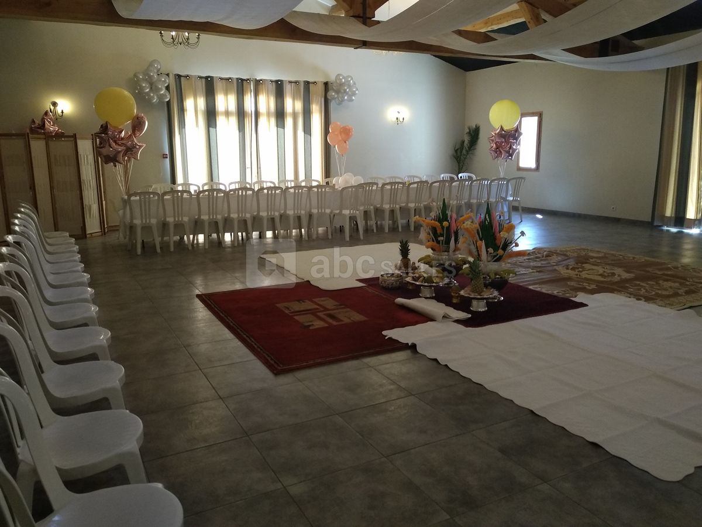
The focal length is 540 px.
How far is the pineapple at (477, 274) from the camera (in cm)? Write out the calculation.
Opposite edges: (474, 258), (478, 295)
Real size ≈ 29.8 cm
Size in pixels = √((478 - 474)² + (295 - 258)²) = 37 px
Distance from the camera = focal length · real size / size in pixels = 540 · 29.8 / 37 = 434.9 cm
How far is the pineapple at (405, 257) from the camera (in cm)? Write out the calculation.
Opposite edges: (404, 239), (405, 270)
Real size ≈ 29.9 cm
Size in pixels = √((405 - 404)² + (270 - 239)²) = 31 px
Distance from the camera = focal length · real size / size in pixels = 540 · 29.9 / 31 = 520.8 cm
